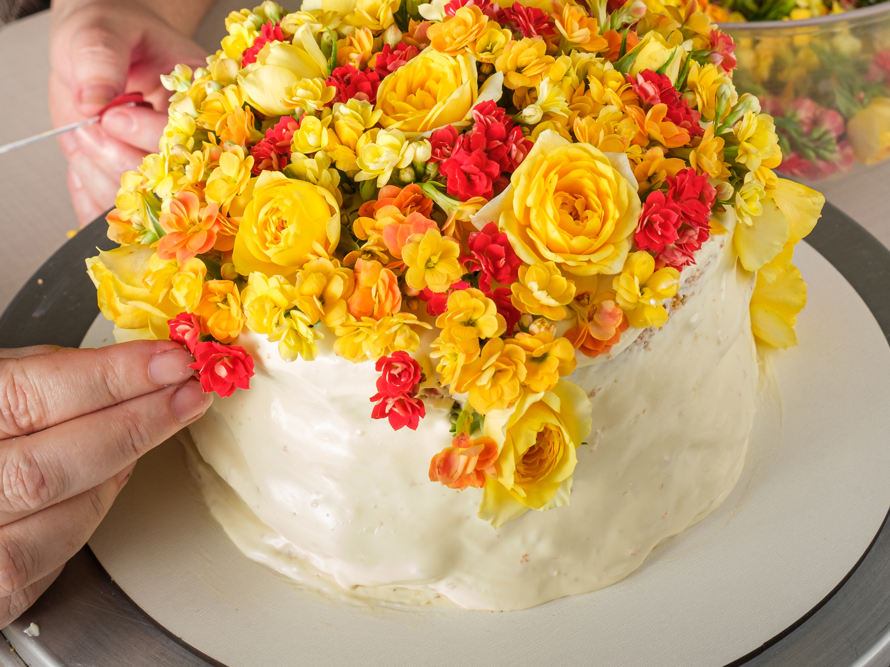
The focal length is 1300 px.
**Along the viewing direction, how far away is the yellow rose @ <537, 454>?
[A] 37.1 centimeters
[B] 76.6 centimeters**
A

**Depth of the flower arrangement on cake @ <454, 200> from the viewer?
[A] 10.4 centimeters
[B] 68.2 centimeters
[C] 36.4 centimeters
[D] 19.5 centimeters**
C

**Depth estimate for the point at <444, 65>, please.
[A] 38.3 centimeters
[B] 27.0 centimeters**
A

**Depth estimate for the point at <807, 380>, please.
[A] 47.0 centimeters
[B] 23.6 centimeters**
A

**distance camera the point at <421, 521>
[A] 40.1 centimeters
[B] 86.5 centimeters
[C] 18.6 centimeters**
A

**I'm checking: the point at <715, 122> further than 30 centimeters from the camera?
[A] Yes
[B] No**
A

